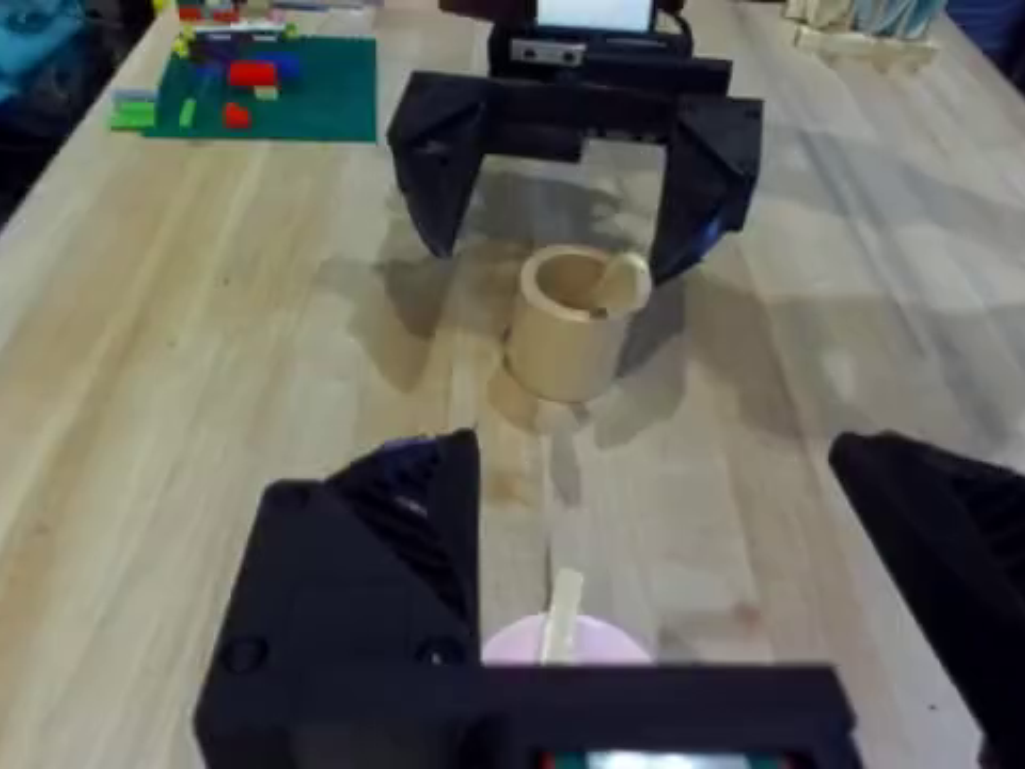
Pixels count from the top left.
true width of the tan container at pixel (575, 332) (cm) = 5.7
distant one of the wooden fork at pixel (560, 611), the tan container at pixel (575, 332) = tan container
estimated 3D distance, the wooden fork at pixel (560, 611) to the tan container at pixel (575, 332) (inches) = 5.1
